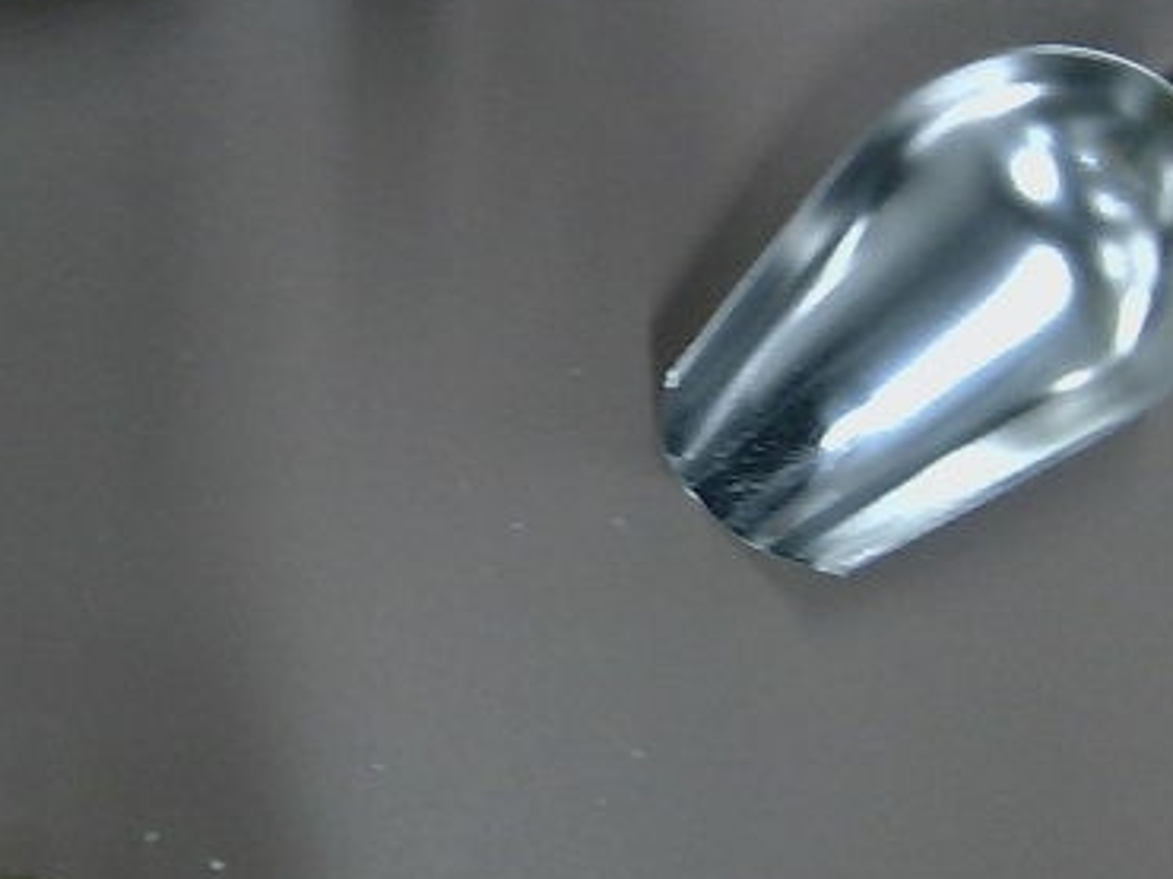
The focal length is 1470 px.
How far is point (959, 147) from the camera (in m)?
0.365
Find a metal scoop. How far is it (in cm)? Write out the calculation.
Pixel: (1006, 274)
Edge pixels: (968, 65), (1153, 401)
Size in the image = √((1153 - 968)² + (401 - 65)²) = 384 px
Real size ≈ 9.4 cm
Distance from the camera = focal length · real size / size in the image = 1470 · 9.4 / 384 = 36.0 cm
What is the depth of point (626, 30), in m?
0.394
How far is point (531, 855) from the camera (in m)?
0.399
